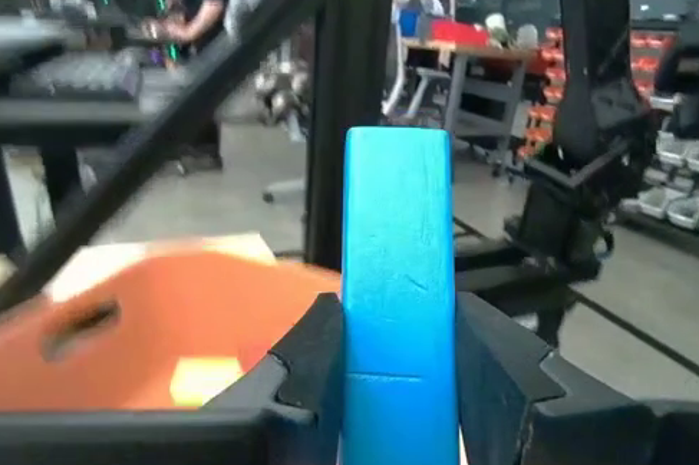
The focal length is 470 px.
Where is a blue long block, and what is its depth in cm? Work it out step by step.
Position in the image: (399, 441)
Opposite edges: (343, 304), (454, 304)
Span in the image = 454 - 343 = 111 px
Actual span ≈ 2.3 cm
Depth = focal length * actual span / span in the image = 470 * 2.3 / 111 = 9.7 cm
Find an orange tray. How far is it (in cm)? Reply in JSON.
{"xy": [201, 303], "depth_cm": 27.3}
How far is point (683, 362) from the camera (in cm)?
168.8
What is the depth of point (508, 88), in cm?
340.2
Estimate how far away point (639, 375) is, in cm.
161.8
